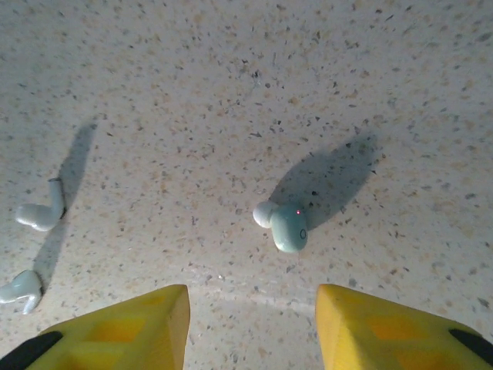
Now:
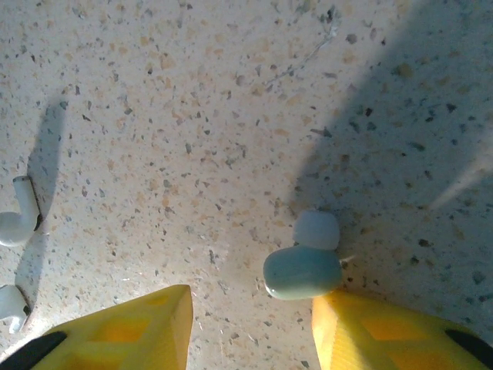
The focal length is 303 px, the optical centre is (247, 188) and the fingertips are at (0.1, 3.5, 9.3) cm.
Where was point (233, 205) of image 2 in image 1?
[207, 183]
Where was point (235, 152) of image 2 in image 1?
[208, 149]
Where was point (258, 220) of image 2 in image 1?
[222, 191]
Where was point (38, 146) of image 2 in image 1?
[70, 155]
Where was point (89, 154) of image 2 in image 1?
[110, 158]
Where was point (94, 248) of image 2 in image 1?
[107, 228]
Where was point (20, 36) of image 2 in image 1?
[67, 84]
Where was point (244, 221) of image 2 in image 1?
[214, 193]
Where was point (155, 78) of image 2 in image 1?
[159, 107]
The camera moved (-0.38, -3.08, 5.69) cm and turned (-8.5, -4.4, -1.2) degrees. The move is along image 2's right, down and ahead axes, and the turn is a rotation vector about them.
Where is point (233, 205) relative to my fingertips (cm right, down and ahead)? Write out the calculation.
Match in image 1: (207, 183)
Lens distortion: small
With the camera's turn undone = (207, 183) rotated by (8.5, 4.4, 1.2) degrees = (231, 137)
Parallax in y = 137 - 205 = -68 px
Pixels from centre = 137 - 188 = -51 px
Depth = (focal length * move down - pixels from centre * move ahead) / parallax = (303 * (-3.08) - (-51) * 5.69) / (-68) = (-933.24 - (-290.19)) / (-68) = -643.05 / (-68) = 9.5 cm
Right of the camera = (x - centre x) * depth / focal length = (233 - 247) * 9.5 / 303 = -0.4 cm
Down from the camera = (y - centre y) * depth / focal length = (205 - 188) * 9.5 / 303 = 0.5 cm
From the fingertips = (right, down, depth) - fingertips = (-0.4, 0.5, 9.5) - (0.1, 3.5, 9.3) = (-0.5, -3.0, 0.2) cm
Would closing now pinch that exact spot? no
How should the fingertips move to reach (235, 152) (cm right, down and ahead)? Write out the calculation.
Match in image 1: (208, 149)
Lens distortion: small
With the camera's turn undone = (208, 149) rotated by (8.5, 4.4, 1.2) degrees = (232, 102)
Parallax in y = 102 - 152 = -50 px
Pixels from centre = 102 - 188 = -86 px
Depth = (focal length * move down - pixels from centre * move ahead) / parallax = (303 * (-3.08) - (-86) * 5.69) / (-50) = (-933.24 - (-489.34)) / (-50) = -443.9 / (-50) = 8.9 cm
Right of the camera = (x - centre x) * depth / focal length = (235 - 247) * 8.9 / 303 = -0.4 cm
Down from the camera = (y - centre y) * depth / focal length = (152 - 188) * 8.9 / 303 = -1.1 cm
From the fingertips = (right, down, depth) - fingertips = (-0.4, -1.1, 8.9) - (0.1, 3.5, 9.3) = (-0.5, -4.6, -0.4) cm
Would closing now pinch that exact spot? no
